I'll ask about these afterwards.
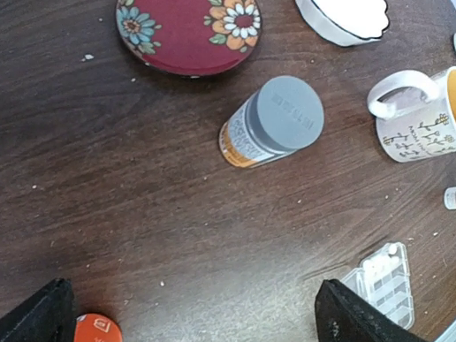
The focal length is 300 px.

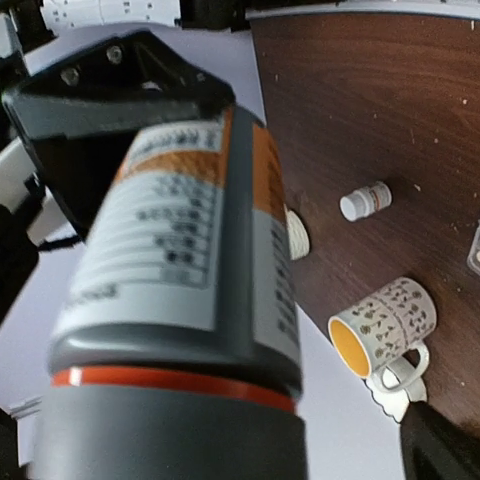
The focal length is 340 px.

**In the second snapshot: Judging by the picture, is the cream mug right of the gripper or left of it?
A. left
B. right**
B

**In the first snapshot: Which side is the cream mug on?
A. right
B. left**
A

